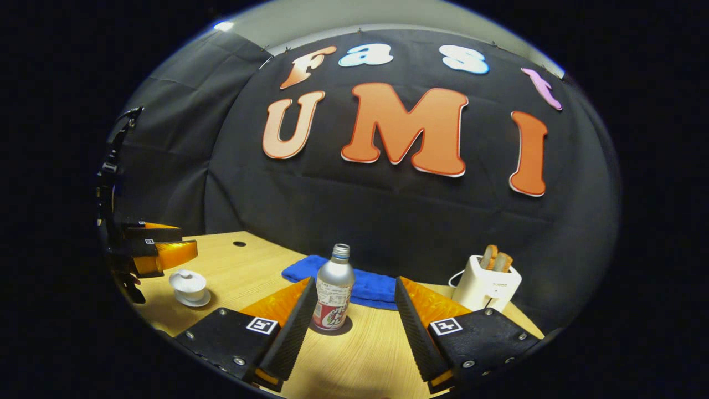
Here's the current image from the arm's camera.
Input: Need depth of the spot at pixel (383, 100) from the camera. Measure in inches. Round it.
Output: Roughly 17 inches
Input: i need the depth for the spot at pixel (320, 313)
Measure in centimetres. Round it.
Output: Roughly 22 centimetres
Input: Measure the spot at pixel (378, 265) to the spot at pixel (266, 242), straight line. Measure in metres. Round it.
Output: Roughly 0.40 metres
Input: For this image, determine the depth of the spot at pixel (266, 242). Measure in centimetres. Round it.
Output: Roughly 57 centimetres
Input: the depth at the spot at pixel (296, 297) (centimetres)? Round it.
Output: Roughly 10 centimetres
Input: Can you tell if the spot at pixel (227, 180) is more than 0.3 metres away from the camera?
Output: Yes
